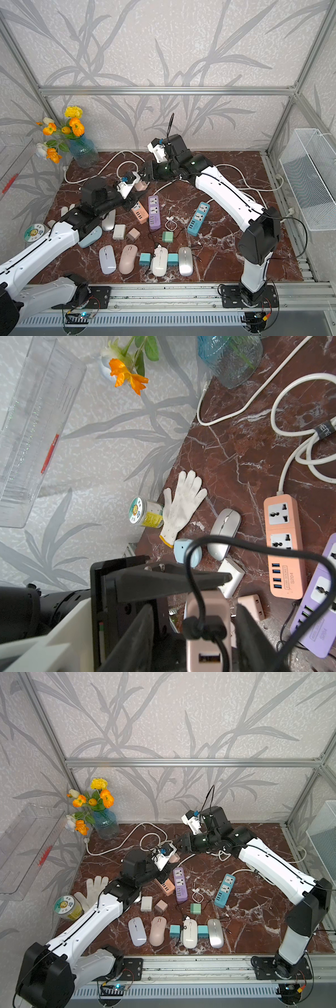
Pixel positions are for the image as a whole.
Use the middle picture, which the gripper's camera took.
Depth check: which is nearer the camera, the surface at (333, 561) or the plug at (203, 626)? the plug at (203, 626)
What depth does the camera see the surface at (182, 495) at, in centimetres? around 55.6 centimetres
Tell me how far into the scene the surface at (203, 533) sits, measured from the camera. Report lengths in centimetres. around 47.1 centimetres
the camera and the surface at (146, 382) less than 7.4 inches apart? nope
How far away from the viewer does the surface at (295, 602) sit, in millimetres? around 288 millimetres
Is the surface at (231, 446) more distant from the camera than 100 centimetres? nope
